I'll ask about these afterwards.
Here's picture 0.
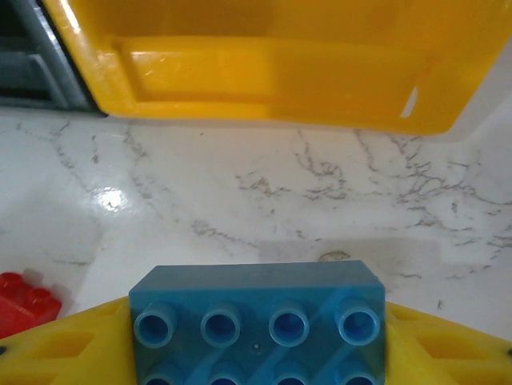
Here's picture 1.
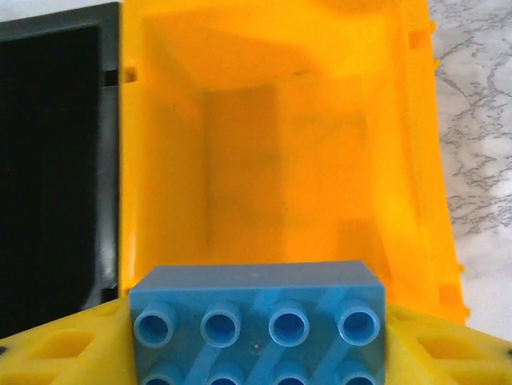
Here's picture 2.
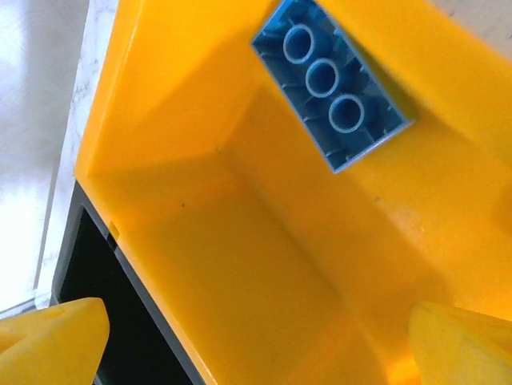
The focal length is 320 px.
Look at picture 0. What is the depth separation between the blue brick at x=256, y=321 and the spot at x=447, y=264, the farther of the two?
about 5 cm

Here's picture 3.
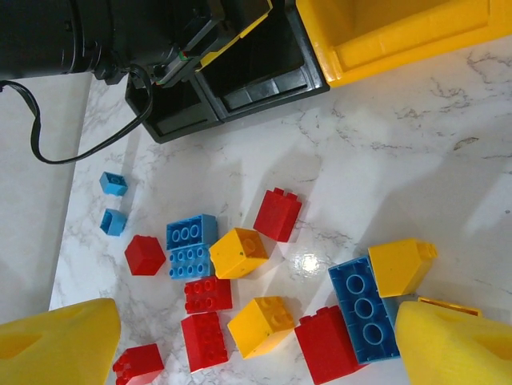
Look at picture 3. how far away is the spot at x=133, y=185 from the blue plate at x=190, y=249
about 21 cm

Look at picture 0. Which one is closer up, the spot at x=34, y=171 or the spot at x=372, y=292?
the spot at x=372, y=292

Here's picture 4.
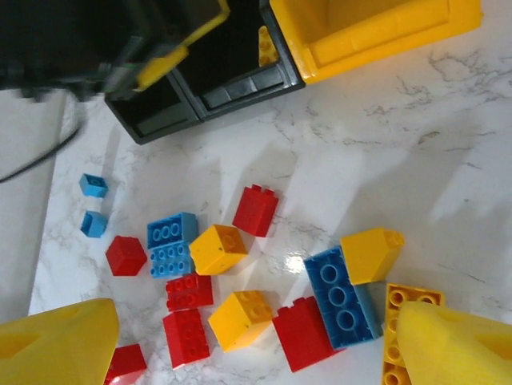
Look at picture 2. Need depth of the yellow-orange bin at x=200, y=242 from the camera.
about 13 cm

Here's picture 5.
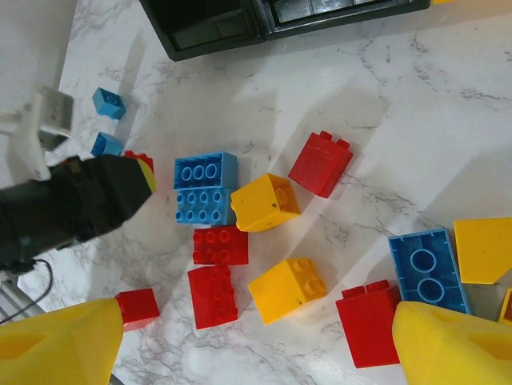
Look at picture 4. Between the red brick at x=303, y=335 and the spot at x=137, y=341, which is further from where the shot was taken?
the spot at x=137, y=341

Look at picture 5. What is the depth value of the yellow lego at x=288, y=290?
about 21 cm

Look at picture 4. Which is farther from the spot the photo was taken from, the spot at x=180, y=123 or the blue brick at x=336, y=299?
the spot at x=180, y=123

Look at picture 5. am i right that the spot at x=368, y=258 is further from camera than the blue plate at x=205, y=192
no

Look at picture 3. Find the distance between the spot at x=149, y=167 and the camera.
about 46 cm

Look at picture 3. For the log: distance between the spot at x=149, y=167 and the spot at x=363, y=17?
about 33 cm

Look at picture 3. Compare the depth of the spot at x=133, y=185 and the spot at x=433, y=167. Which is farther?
the spot at x=133, y=185

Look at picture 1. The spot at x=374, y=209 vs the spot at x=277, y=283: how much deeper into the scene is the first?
about 10 cm

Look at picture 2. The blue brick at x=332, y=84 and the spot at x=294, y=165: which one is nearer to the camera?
the blue brick at x=332, y=84

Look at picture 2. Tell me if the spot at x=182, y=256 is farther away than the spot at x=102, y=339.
yes

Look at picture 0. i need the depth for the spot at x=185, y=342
about 8 cm

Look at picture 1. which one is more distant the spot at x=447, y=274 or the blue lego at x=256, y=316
the spot at x=447, y=274

